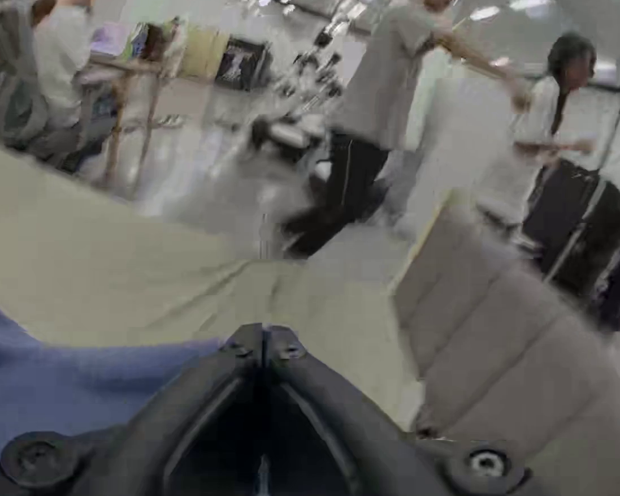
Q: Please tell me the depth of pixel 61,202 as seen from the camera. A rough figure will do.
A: Around 72 centimeters.
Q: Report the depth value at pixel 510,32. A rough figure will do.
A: Around 411 centimeters.
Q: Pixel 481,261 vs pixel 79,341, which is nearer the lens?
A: Pixel 79,341.
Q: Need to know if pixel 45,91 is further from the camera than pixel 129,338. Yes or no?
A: Yes.
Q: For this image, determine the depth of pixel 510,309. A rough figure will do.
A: Around 51 centimeters.
